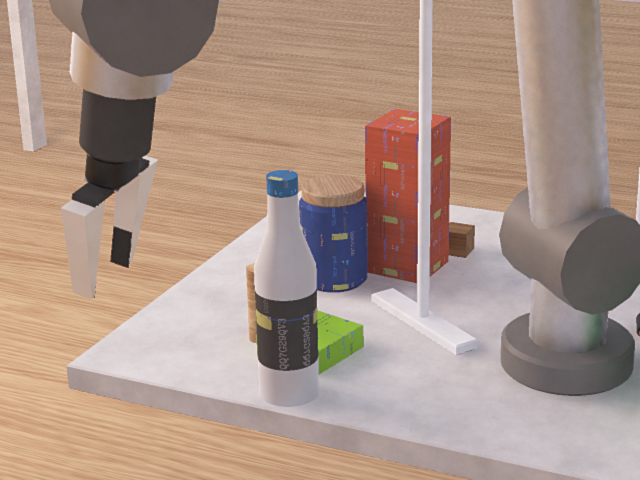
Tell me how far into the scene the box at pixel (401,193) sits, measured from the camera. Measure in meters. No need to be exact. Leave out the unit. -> 1.6
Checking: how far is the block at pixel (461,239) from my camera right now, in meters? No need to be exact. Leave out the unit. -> 1.6
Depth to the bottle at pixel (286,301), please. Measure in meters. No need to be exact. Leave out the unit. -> 1.3
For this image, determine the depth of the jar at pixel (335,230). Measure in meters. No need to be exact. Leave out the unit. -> 1.5
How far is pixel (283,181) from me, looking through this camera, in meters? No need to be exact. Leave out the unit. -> 1.2
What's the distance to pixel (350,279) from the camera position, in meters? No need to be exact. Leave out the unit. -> 1.6
